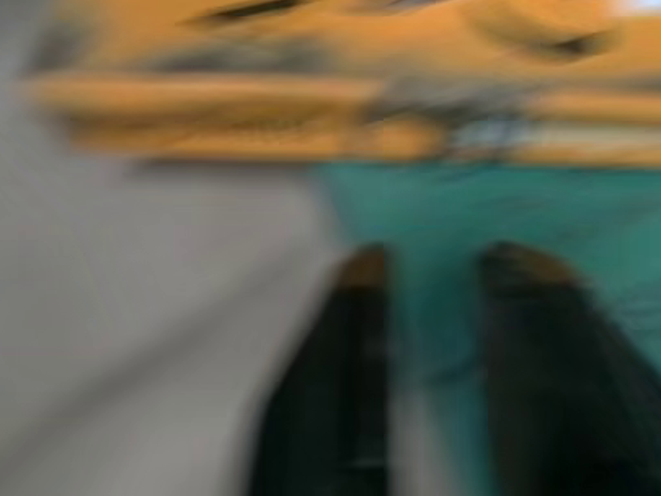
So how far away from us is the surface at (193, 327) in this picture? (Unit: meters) About 0.172 m.
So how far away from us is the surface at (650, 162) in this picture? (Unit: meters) About 0.161 m.
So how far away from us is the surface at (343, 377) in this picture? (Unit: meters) About 0.070 m.
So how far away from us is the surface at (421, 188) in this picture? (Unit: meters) About 0.163 m.
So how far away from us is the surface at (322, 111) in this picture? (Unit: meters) About 0.154 m.
